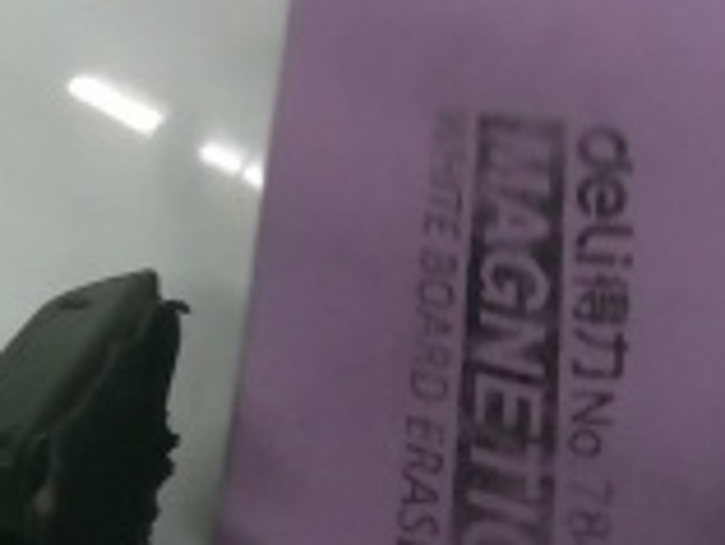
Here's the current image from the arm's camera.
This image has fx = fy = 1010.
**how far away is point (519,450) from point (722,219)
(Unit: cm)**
Approx. 2.9 cm.

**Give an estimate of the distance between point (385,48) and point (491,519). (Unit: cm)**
Approx. 5.0 cm.

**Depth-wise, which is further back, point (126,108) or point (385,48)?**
Point (126,108).

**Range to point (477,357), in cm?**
Approx. 9.2 cm.

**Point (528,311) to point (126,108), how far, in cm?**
Approx. 6.9 cm.

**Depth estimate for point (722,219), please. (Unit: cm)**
Approx. 9.4 cm.

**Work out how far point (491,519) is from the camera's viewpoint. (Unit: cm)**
Approx. 8.7 cm.

